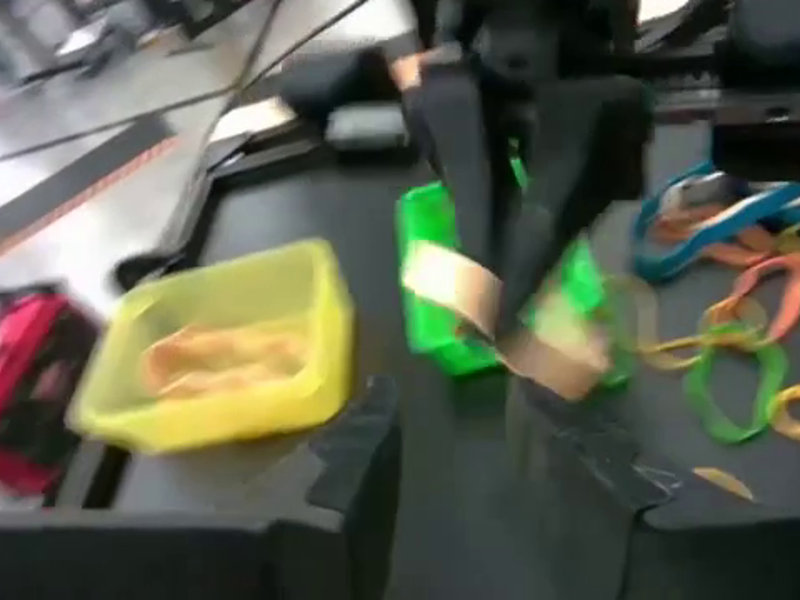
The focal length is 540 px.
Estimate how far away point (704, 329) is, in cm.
33.7
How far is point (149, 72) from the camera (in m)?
3.442
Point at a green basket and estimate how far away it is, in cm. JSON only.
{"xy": [462, 355], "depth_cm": 34.5}
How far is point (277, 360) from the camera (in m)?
0.415
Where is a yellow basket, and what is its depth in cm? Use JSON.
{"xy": [280, 284], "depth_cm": 43.7}
